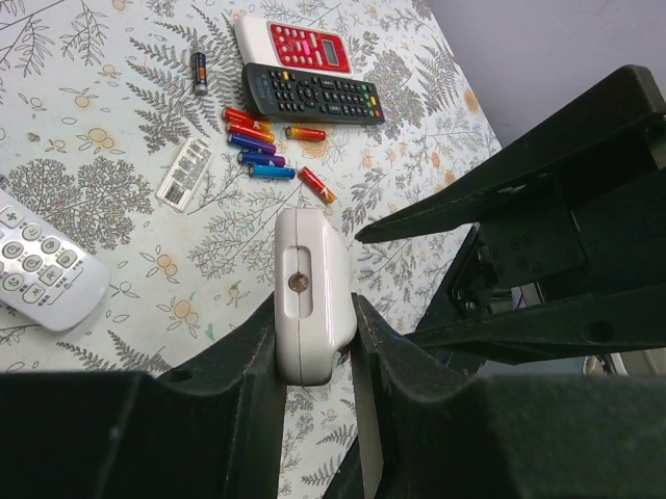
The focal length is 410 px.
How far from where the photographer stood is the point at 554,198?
177 mm

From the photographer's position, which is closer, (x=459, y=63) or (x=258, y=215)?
(x=258, y=215)

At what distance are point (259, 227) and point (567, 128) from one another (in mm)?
243

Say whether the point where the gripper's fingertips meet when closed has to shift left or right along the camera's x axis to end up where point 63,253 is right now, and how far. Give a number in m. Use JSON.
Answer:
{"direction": "left", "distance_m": 0.146}

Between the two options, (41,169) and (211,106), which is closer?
(41,169)

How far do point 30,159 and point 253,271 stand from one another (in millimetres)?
166

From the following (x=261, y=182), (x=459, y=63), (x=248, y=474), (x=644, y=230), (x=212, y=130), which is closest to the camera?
(x=248, y=474)

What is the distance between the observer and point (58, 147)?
0.845 ft

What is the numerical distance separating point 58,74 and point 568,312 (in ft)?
1.054

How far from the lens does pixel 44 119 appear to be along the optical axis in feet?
0.837

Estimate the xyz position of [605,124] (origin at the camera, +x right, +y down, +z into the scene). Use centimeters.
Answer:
(10.1, -4.6, 14.5)

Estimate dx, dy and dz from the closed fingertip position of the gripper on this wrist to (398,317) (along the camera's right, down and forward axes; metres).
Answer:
(0.080, 0.051, 0.289)

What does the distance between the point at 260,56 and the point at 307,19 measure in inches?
4.37

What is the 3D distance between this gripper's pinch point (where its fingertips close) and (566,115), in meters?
0.117

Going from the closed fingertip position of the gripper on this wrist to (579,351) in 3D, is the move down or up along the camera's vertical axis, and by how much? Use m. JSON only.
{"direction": "down", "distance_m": 0.024}

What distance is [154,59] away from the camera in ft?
1.018

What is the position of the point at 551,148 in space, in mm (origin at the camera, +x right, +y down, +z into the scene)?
(87, -41, 156)

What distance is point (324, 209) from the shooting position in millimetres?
396

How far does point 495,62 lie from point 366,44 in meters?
0.284

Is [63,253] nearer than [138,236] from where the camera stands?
Yes

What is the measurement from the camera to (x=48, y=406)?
32 millimetres

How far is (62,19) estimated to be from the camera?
273 mm

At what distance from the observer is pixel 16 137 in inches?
9.59

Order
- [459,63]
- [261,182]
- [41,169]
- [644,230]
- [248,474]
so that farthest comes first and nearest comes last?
[459,63], [261,182], [41,169], [644,230], [248,474]

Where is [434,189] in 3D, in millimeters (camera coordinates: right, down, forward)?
(142, -82, 527)

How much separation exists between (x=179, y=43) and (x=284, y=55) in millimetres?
95

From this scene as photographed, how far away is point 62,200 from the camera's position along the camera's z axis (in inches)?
9.99
